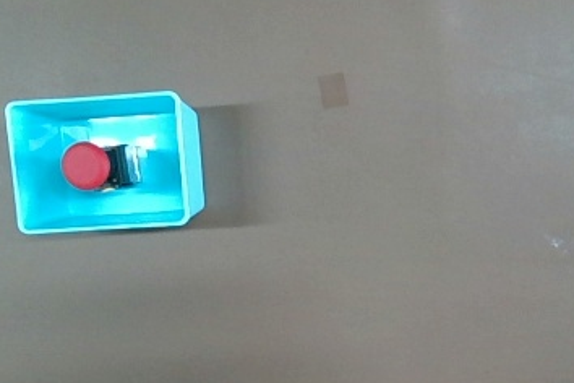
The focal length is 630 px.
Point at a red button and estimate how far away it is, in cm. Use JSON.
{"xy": [83, 164], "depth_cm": 50.2}
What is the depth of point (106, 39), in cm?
56.9
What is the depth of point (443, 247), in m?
0.58
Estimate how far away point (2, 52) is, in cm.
57.2
